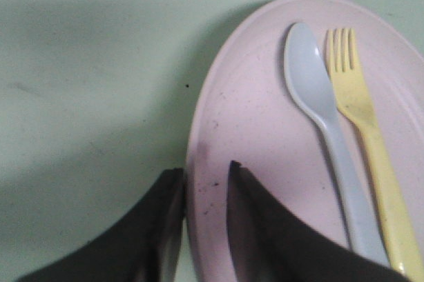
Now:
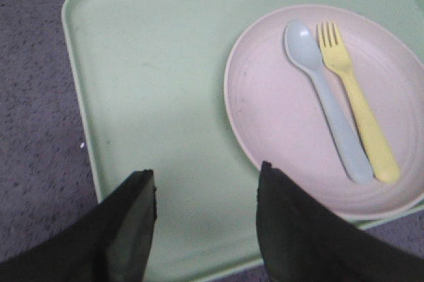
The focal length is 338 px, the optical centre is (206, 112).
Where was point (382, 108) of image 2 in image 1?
[400, 182]
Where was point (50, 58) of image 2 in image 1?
out of view
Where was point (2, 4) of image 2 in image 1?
out of view
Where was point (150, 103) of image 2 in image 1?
[28, 177]
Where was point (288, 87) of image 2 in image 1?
[282, 146]
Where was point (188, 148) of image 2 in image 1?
hidden
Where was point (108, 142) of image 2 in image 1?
out of view
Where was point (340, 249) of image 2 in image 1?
on the gripper
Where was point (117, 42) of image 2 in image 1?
out of view
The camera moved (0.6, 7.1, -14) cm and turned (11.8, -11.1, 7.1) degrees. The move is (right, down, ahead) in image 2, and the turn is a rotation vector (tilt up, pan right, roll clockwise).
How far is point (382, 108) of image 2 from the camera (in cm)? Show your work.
Match in image 1: (400, 182)
Lens distortion: small
With the camera's turn undone = (400, 182) rotated by (-11.8, 11.1, -7.1) degrees = (531, 241)
Parallax in x = 531 - 382 = 149 px
Pixels from centre = 531 - 206 = 325 px
Depth = (focal length * move right - pixels from centre * move ahead) / parallax = (338 * 0.6 - 325 * (-14)) / 149 = (202.8 - (-4550)) / 149 = 4752.8 / 149 = 31.9 cm
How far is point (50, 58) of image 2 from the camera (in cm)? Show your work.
Match in image 1: out of view, so can't triangulate
Estimated depth ~ 28.4 cm
